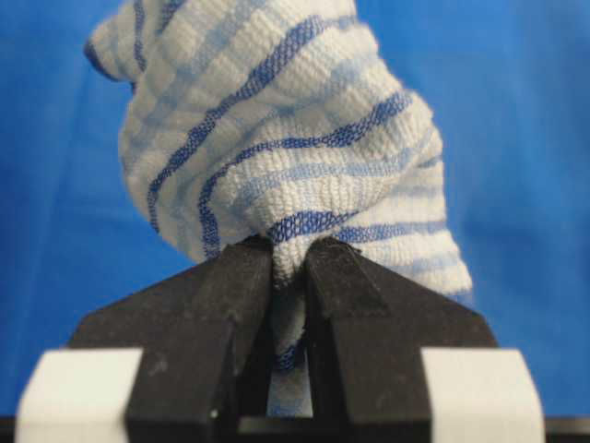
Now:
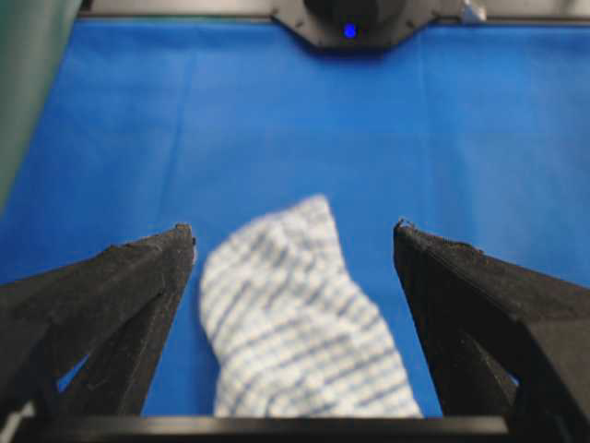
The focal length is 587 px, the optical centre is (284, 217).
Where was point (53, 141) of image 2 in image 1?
out of view
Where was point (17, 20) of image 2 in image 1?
out of view
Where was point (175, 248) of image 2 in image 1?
on the gripper
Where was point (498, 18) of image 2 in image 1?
out of view
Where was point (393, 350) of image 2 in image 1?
hidden
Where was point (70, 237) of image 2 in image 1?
out of view
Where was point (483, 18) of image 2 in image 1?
out of view
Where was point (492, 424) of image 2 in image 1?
on the gripper
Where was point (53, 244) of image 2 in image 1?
out of view
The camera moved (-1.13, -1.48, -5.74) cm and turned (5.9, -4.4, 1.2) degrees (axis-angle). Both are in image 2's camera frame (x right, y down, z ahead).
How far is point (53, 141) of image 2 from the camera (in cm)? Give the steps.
In image 1: out of view, so can't triangulate
Depth ≈ 63.3 cm
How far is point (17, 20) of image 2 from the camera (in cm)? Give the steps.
In image 1: out of view, so can't triangulate
Depth ≈ 58.4 cm
